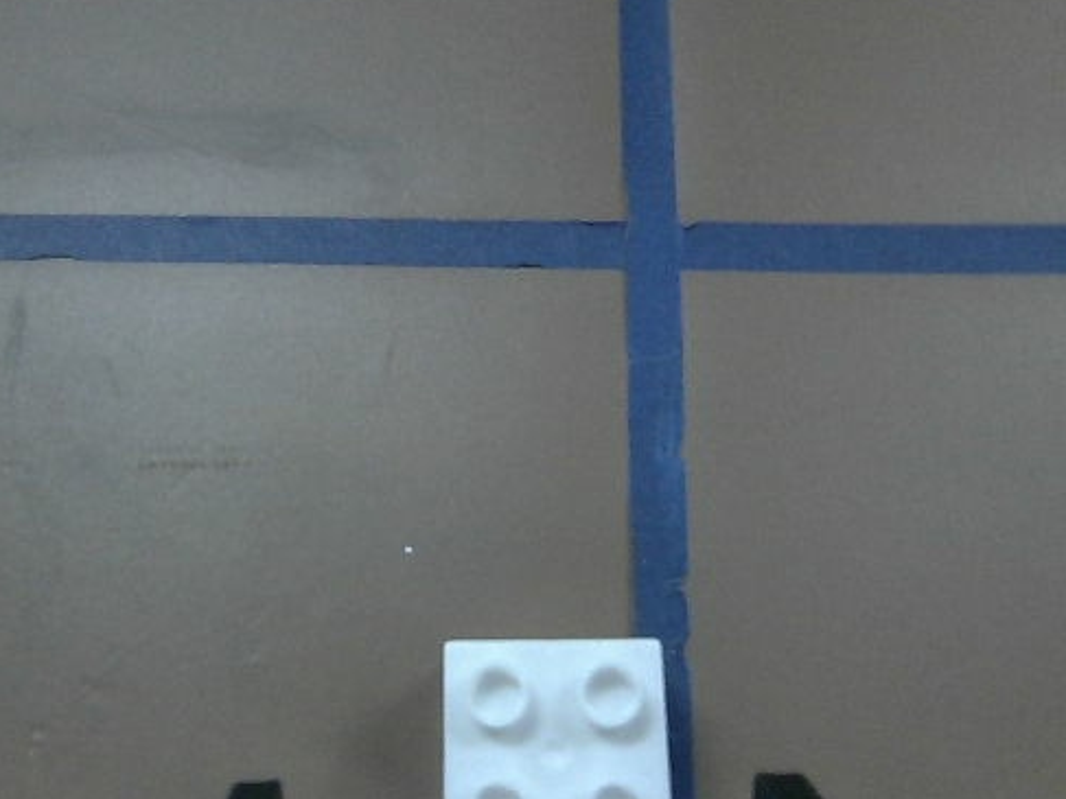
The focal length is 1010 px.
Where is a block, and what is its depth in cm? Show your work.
Location: (554, 721)
Endpoints: (445, 756), (666, 756)
Size in the image = 666 − 445 = 221 px
Actual size ≈ 3.2 cm
Depth = focal length × actual size / size in the image = 1010 × 3.2 / 221 = 14.6 cm
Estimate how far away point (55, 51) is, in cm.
21.3
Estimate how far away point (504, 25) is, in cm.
20.8
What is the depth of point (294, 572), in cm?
17.6
